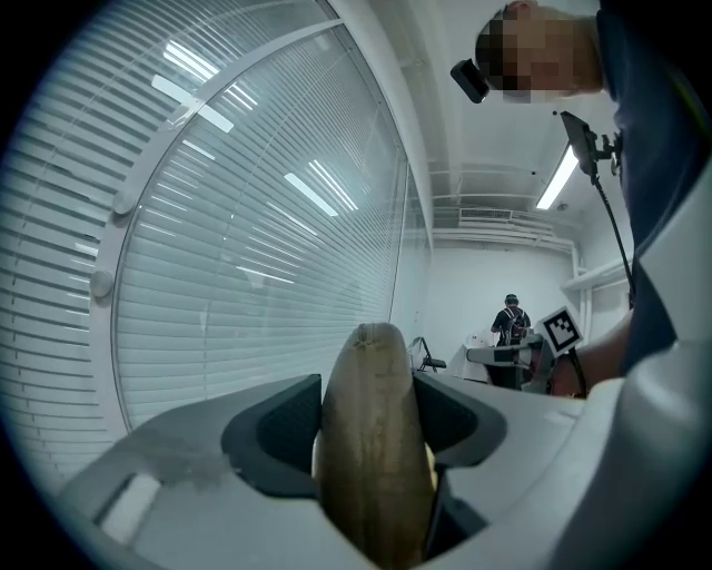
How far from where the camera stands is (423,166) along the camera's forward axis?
6.200ft

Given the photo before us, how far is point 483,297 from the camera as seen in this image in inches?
109.87

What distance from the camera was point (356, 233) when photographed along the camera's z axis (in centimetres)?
64.0

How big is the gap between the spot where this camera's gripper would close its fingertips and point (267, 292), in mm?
311

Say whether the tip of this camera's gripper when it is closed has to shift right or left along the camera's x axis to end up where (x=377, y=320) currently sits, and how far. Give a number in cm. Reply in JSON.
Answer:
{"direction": "right", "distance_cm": 8.9}

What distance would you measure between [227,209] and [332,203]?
1.051ft

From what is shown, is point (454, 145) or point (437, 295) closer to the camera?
point (454, 145)

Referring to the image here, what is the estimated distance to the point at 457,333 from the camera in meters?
2.867

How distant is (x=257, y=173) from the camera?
27.6 cm

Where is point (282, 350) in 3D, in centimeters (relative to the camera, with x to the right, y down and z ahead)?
(-19.2, 15.7, 37.9)

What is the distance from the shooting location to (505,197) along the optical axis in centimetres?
232.1

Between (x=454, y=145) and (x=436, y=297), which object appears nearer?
(x=454, y=145)

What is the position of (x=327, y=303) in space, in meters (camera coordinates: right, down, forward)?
(-0.102, 0.053, 0.523)

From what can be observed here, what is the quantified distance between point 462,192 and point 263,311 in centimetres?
362.3

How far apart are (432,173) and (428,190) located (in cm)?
42.5

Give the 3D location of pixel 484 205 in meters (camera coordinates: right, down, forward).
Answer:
(2.503, -1.635, 2.727)

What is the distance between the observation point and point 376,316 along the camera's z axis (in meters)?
0.878

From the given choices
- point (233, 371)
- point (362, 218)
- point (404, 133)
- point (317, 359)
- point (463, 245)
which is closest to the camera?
point (233, 371)

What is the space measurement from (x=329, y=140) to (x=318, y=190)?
0.202 m

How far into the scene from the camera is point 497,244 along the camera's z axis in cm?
281.3

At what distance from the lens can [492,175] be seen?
2027mm

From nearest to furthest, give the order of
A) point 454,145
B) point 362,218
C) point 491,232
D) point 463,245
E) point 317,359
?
1. point 317,359
2. point 362,218
3. point 454,145
4. point 491,232
5. point 463,245

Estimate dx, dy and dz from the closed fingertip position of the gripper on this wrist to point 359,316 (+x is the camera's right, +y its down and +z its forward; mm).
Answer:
(-7, 78, 611)

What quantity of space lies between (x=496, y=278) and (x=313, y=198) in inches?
142.49

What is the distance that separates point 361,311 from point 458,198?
129.24 inches

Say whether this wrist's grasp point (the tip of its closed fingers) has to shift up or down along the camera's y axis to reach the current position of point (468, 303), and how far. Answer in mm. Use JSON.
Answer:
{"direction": "down", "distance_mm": 268}

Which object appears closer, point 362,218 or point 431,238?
point 362,218
